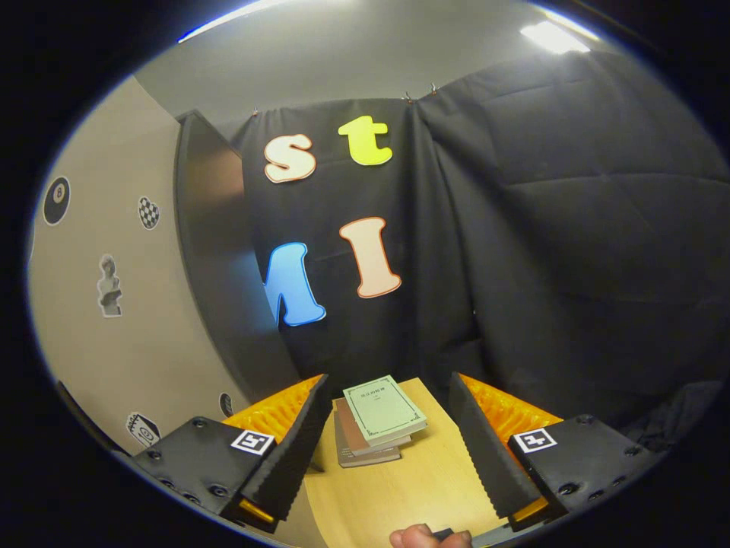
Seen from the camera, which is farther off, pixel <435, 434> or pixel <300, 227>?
pixel <300, 227>
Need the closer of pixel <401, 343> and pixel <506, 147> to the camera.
pixel <506, 147>
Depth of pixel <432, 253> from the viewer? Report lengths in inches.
34 in
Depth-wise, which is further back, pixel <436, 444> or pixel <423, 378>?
pixel <423, 378>
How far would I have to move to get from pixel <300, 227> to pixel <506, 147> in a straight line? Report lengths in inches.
30 in
